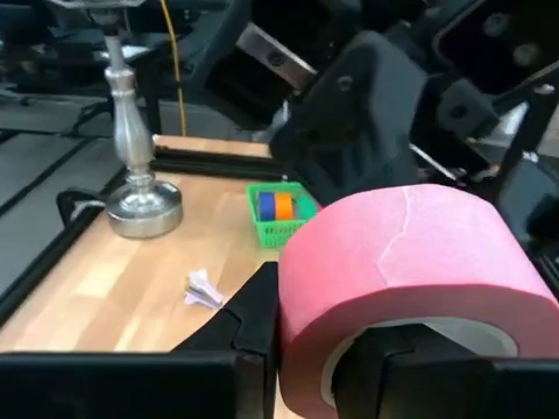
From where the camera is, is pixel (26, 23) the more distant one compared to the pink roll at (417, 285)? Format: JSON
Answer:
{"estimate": true}
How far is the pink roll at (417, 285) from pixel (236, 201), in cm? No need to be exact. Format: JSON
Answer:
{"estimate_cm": 65}
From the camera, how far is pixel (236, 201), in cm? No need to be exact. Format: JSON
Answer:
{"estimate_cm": 71}
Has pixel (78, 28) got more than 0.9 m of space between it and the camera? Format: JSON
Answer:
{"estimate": true}
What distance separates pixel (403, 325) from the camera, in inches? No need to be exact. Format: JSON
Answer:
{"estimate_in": 3}
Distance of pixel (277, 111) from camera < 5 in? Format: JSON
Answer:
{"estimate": false}
